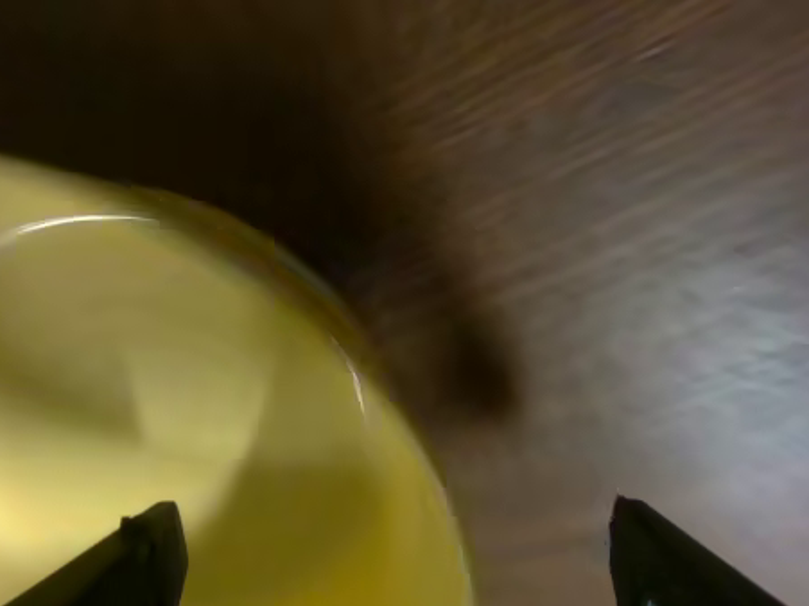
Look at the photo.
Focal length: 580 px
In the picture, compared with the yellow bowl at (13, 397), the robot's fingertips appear lower.
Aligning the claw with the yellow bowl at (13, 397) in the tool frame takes 7.3 cm left and 1.0 cm up.
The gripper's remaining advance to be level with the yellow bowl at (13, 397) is 2.5 cm.
